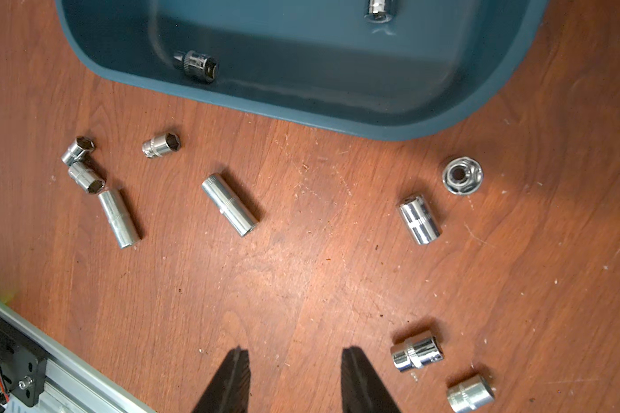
Question: Exchanging the slim socket @ (x=111, y=200) with the chrome socket @ (x=416, y=352), does the chrome socket @ (x=416, y=352) travel toward the image's right or left side?
(1) right (2) left
Answer: 2

Question: To look directly at the slim socket @ (x=111, y=200), should a person facing the camera head-on turn right or left?
(1) right (2) left
Answer: 1

